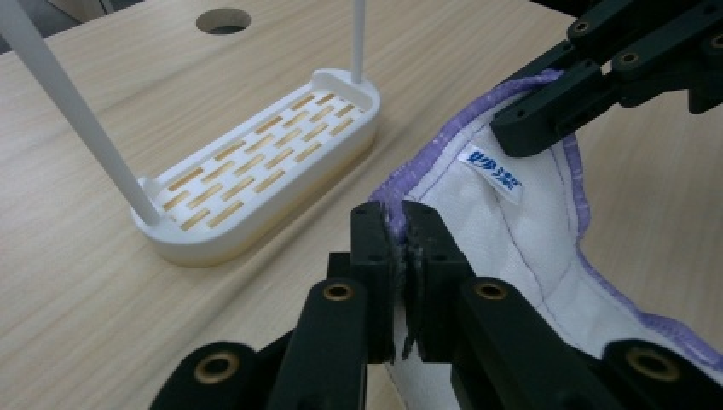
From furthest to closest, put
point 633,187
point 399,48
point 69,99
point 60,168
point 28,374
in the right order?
point 399,48, point 633,187, point 60,168, point 28,374, point 69,99

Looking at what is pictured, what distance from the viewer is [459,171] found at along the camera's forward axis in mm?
119

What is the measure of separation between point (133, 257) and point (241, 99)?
0.14 m

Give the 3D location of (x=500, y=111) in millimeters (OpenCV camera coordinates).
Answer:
(51, -34, 134)

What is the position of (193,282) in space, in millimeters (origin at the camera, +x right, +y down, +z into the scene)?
(-86, 39, 188)

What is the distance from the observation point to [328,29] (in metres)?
0.34

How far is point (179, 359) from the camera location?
0.546 ft

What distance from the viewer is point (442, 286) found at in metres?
0.07

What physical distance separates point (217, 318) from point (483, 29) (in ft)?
1.12

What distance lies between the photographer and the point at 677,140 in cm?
27.7

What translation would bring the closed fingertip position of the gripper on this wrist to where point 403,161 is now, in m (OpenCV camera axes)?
(0.018, -0.037, 0.133)

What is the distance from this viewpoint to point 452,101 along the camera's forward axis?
286 mm

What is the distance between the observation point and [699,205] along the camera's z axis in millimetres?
240

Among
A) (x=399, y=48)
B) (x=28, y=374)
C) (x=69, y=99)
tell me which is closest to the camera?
(x=69, y=99)

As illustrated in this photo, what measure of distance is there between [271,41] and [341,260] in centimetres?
29.0

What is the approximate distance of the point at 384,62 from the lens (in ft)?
1.03

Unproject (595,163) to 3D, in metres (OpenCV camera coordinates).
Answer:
(0.164, -0.029, 0.257)

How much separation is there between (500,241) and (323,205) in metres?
0.12

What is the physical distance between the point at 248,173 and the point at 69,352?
11.9 centimetres

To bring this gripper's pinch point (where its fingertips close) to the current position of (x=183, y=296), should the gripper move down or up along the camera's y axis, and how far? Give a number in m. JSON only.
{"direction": "down", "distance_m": 0.038}

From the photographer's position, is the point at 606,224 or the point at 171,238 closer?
the point at 171,238

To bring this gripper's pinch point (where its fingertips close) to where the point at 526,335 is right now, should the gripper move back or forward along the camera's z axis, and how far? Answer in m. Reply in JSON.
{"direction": "back", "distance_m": 0.058}

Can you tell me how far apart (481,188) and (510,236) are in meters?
0.02

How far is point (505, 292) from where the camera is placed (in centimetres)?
6.6

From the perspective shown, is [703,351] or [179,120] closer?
[703,351]

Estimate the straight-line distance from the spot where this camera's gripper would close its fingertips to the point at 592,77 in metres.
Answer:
0.09

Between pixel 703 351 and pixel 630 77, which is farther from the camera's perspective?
pixel 703 351
